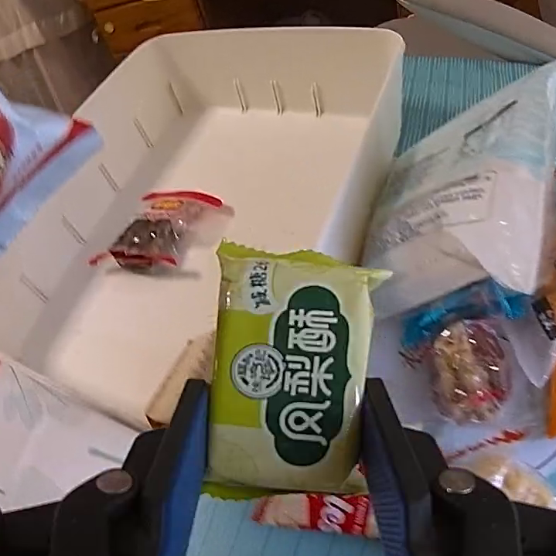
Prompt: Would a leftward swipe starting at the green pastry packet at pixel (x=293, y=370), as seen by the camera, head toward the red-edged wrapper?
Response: yes

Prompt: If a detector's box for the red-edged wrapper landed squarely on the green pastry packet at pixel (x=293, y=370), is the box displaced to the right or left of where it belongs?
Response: right

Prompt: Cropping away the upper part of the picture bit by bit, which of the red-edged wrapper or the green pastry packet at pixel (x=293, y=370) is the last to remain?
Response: the green pastry packet

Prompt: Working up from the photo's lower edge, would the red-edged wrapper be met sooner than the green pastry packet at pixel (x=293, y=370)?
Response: no

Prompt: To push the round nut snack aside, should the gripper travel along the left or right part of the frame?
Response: right

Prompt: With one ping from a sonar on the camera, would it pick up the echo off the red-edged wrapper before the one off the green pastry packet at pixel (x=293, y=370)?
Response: no

